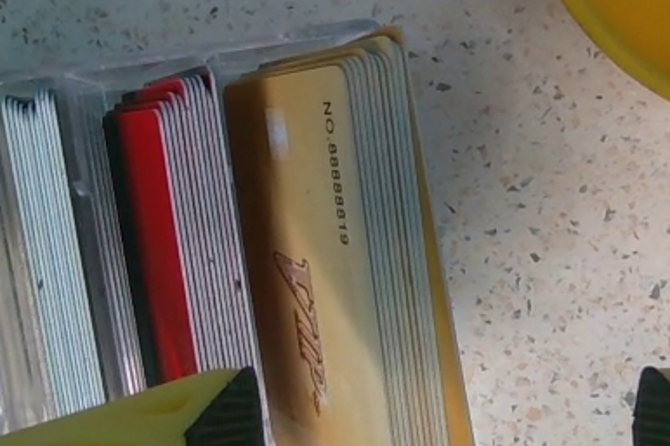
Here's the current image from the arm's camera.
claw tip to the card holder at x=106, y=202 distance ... 90 mm.
